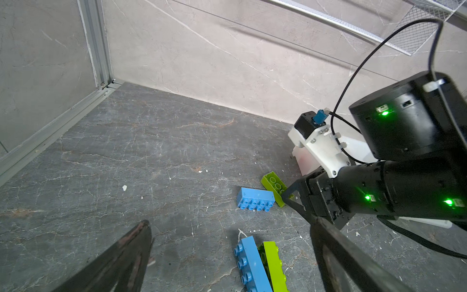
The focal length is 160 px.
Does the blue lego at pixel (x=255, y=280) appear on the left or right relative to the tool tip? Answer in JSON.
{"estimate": "right"}
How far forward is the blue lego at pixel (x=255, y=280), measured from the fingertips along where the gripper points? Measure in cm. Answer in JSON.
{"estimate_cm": 4.6}
